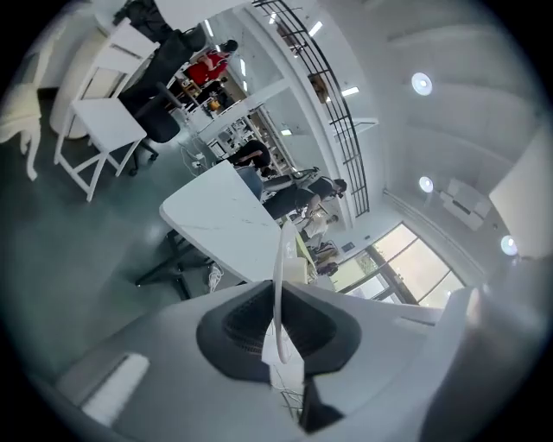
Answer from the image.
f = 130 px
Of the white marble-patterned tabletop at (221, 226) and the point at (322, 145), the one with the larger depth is the point at (322, 145).
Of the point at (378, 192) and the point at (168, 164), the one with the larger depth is the point at (378, 192).
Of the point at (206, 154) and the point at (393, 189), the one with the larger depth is the point at (393, 189).
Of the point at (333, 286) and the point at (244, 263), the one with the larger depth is the point at (333, 286).
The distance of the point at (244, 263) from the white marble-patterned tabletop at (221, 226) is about twelve centimetres.
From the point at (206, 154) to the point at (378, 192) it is six hundred fifteen centimetres.
